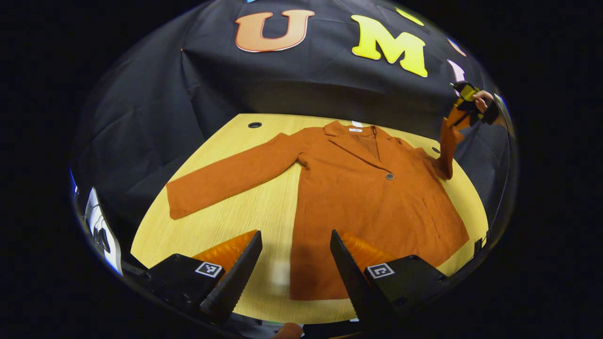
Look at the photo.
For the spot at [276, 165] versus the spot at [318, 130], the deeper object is the spot at [318, 130].
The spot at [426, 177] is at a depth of 34.7 centimeters.
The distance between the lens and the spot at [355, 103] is 50.4 centimeters.
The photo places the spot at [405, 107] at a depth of 46.7 centimeters.
